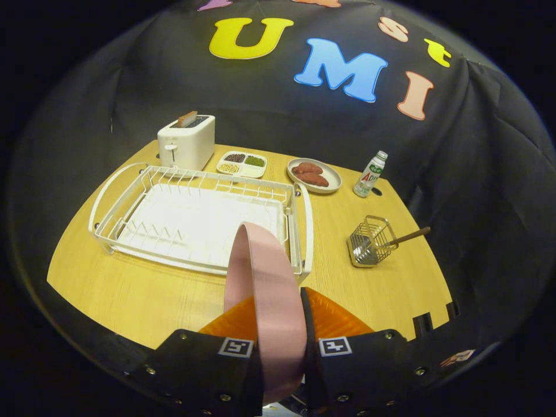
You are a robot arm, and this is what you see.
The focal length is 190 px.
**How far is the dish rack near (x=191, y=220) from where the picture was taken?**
around 40.4 cm

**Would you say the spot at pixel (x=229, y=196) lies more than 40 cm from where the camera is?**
yes

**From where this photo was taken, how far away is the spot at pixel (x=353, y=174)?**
around 82.3 cm

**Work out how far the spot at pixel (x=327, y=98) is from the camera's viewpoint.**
around 63.2 cm

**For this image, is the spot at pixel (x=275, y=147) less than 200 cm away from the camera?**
yes

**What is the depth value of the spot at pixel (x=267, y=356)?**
around 6.0 cm

